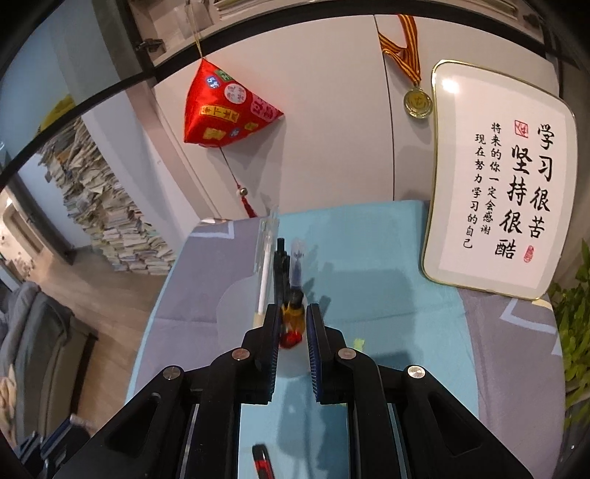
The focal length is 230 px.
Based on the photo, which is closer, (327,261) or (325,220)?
(327,261)

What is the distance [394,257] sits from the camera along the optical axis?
26.2 cm

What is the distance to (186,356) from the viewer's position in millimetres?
244

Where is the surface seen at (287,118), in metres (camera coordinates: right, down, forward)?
(-0.012, -0.285, 0.427)

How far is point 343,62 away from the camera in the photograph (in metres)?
0.312

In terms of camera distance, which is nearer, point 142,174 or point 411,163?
point 411,163

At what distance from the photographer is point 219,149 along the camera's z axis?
50.4cm

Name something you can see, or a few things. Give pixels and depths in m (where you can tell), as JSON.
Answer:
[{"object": "red-and-yellow pen", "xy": [293, 324], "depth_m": 0.123}, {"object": "framed calligraphy board", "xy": [497, 184]}]

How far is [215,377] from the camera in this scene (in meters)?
0.064

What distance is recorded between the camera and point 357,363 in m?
0.072

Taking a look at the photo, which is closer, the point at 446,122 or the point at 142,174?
the point at 446,122

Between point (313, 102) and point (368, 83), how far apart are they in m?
0.120

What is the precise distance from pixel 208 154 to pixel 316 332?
1.840 ft

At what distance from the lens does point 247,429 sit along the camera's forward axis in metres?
0.174

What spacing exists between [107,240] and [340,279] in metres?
1.400

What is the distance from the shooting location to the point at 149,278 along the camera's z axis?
3.838ft

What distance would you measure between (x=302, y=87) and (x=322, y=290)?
1.270ft

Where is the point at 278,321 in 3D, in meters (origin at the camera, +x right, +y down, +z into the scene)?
(-0.007, 0.034, 0.108)
